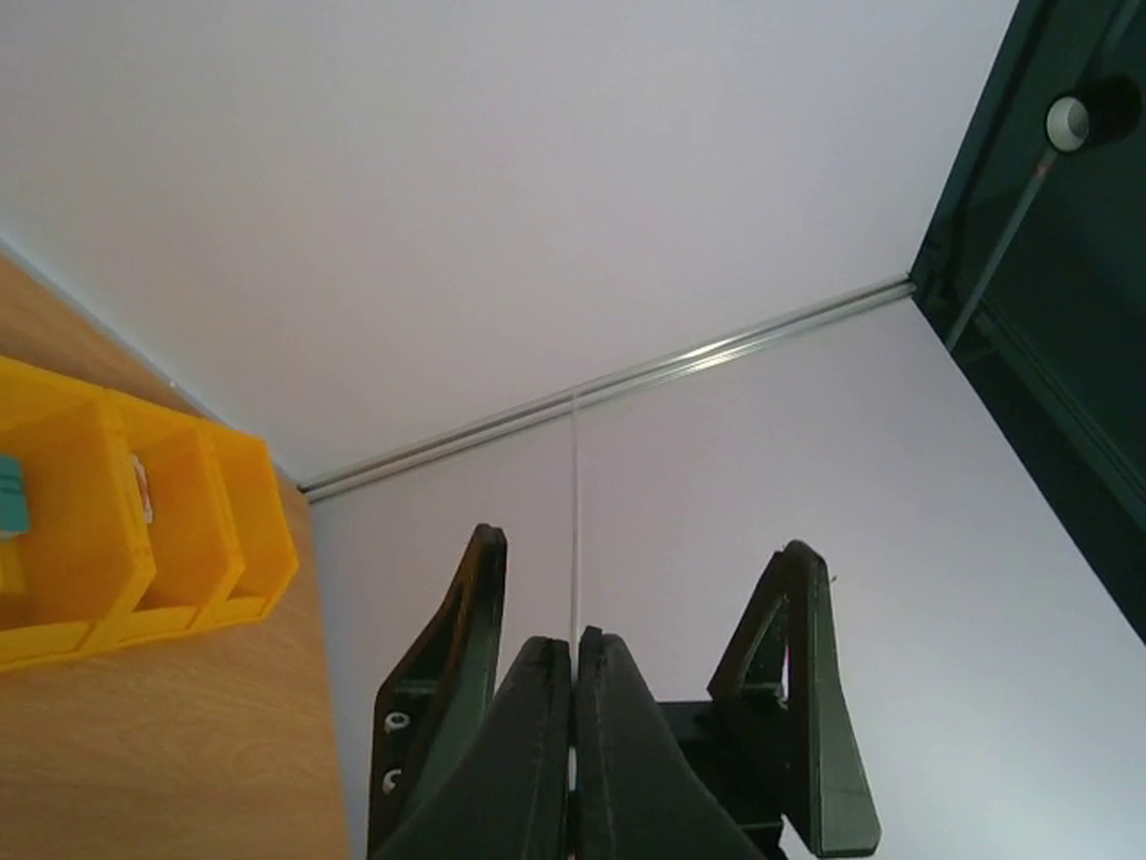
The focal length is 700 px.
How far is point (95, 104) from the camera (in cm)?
51.5
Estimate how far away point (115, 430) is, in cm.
49.2
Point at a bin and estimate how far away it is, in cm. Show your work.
Location: (74, 574)
Opposite edges: (77, 382), (77, 654)
Span in the image = 654 - 382 = 272 px
Physical span ≈ 17.9 cm
Distance = focal length · physical span / span in the image = 700 · 17.9 / 272 = 46.1 cm
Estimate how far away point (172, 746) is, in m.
0.55
